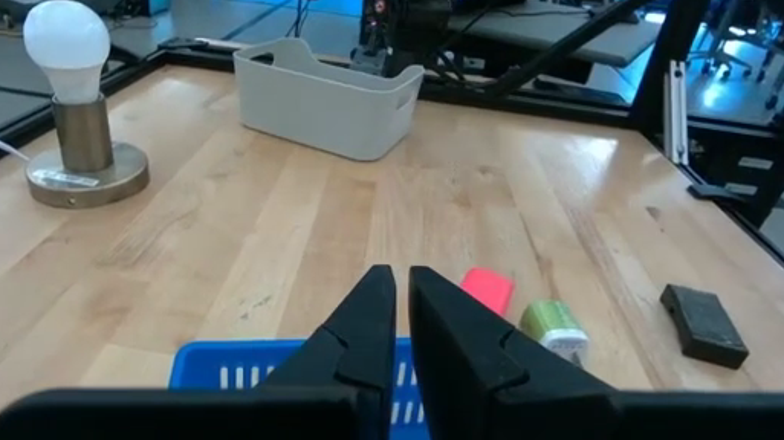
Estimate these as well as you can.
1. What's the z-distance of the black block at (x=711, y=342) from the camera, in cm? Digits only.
32.3
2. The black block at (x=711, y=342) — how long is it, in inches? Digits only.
2.4
